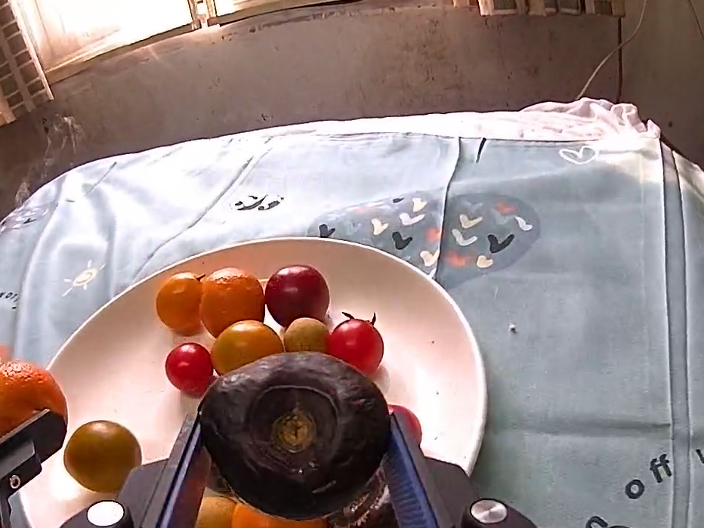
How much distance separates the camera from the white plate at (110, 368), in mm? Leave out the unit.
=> 290
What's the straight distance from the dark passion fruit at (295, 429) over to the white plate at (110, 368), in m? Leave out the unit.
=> 0.220
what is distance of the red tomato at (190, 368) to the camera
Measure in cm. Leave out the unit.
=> 25.8
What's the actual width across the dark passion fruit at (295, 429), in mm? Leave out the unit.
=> 45
